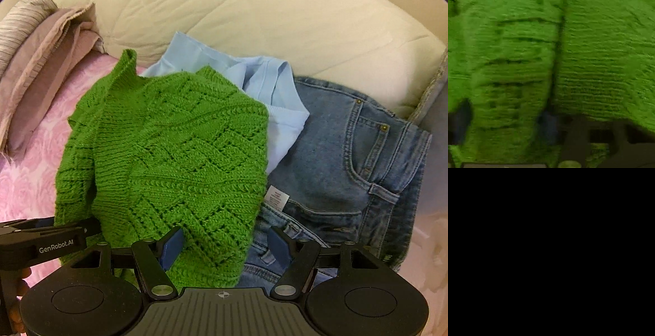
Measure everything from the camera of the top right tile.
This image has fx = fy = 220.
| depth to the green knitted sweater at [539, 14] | 121mm. |
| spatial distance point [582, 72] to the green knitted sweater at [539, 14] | 48mm. |
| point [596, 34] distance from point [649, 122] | 76mm. |
